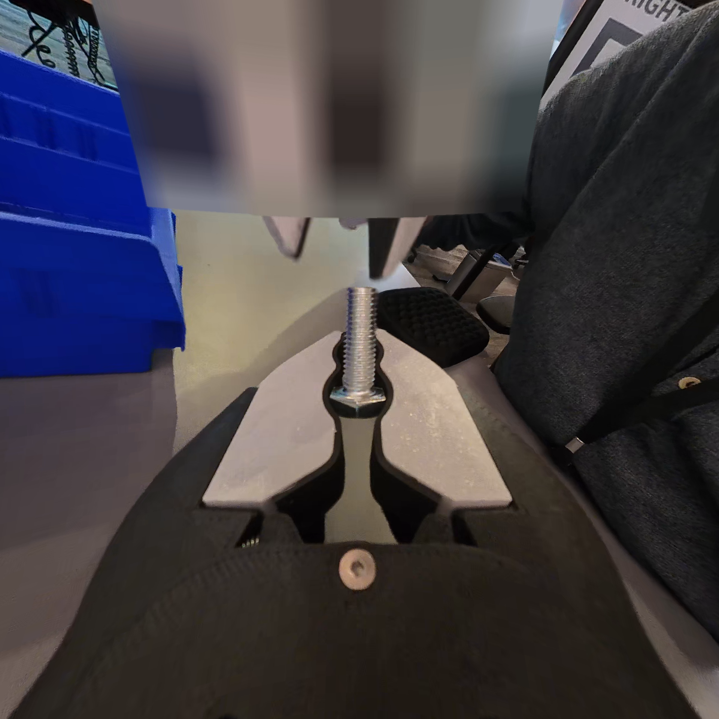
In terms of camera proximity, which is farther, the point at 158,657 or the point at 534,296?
the point at 534,296

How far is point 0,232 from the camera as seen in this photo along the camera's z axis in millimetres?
106

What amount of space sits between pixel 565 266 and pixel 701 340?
11.3cm

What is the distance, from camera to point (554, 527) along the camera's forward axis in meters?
0.06

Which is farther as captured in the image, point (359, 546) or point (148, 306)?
point (148, 306)

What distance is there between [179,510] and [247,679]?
0.109 ft

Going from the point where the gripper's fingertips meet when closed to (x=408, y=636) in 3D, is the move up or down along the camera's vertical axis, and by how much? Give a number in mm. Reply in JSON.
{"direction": "down", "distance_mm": 49}

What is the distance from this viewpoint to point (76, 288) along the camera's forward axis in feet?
0.43

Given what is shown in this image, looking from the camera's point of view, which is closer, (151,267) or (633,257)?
(151,267)

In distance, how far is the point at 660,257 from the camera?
231 mm

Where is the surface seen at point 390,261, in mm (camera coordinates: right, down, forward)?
(10, -33, 101)

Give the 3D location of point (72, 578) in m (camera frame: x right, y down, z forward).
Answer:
(-0.117, 0.090, 0.123)

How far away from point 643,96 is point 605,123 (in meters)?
0.03

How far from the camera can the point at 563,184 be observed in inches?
12.04

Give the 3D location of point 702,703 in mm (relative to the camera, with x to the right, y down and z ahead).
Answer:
(221, 222, 194)

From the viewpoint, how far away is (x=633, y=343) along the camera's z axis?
0.25 metres

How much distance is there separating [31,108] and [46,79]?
23mm

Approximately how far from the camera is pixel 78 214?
0.27m

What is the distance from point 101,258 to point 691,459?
0.38m

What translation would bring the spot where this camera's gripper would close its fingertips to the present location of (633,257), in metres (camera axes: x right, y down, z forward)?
(0.221, -0.071, 0.100)

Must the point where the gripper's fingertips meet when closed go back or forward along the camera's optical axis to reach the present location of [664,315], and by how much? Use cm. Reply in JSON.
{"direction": "forward", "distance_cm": 9.1}

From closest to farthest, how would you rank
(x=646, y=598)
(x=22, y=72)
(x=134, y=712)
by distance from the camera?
(x=134, y=712), (x=22, y=72), (x=646, y=598)

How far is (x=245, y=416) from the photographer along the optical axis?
0.08 m

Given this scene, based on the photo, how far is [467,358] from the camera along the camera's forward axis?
1.268 feet

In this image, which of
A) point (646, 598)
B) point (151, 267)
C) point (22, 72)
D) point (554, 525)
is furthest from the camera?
point (646, 598)

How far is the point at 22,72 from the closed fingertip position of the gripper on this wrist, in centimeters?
30.3

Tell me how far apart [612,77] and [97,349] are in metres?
0.45
